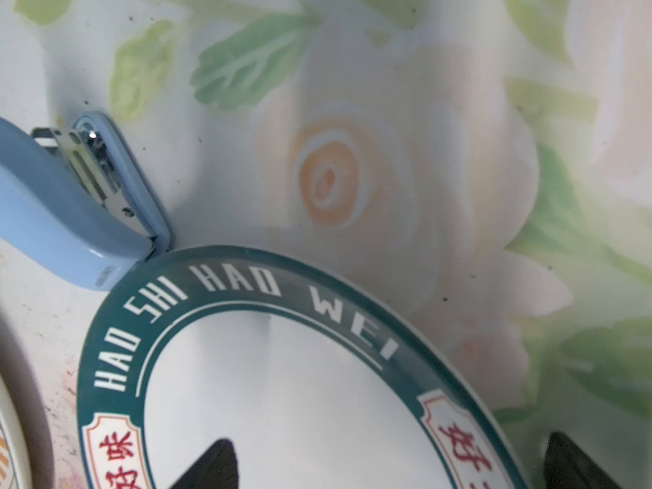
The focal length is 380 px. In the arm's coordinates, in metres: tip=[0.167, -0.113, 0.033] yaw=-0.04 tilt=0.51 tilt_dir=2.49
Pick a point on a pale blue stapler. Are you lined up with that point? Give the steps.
Pale blue stapler: at (36, 198)
Where the gripper would land: (410, 404)
Gap right in the picture: about -0.101 m
Gap up in the picture: about 0.059 m
Picture right, in the arm's axes = (cos(yaw), sin(yaw)) = (cos(-0.04), sin(-0.04)) = (0.999, -0.040)
Picture up, in the arm's axes = (-sin(yaw), cos(yaw)) = (0.040, 0.999)
Move = gap right * picture right + gap up * picture up = -0.101 * (0.999, -0.040) + 0.059 * (0.040, 0.999) = (-0.099, 0.063) m
Goal = tip + move = (0.167, -0.113) + (-0.099, 0.063) = (0.068, -0.050) m
Length of the move = sqrt((-0.099)^2 + 0.063^2) = 0.117 m
Lined up (within 0.02 m)? 0.117 >= 0.02, so no
